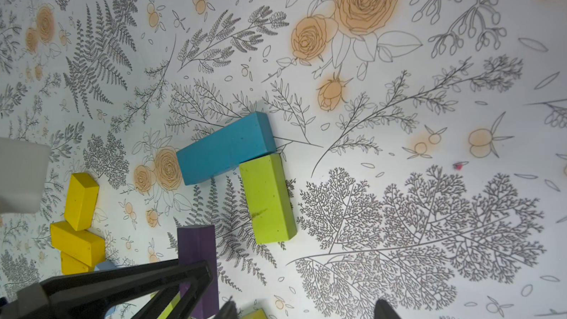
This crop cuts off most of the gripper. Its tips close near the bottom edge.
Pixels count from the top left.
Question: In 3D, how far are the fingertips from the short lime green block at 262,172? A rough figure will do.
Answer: 4 in

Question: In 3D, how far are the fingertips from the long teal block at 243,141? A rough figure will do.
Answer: 5 in

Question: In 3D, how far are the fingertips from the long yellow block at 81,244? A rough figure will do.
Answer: 13 in

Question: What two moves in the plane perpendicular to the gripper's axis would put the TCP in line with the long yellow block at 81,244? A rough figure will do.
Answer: left 11 in; down 4 in

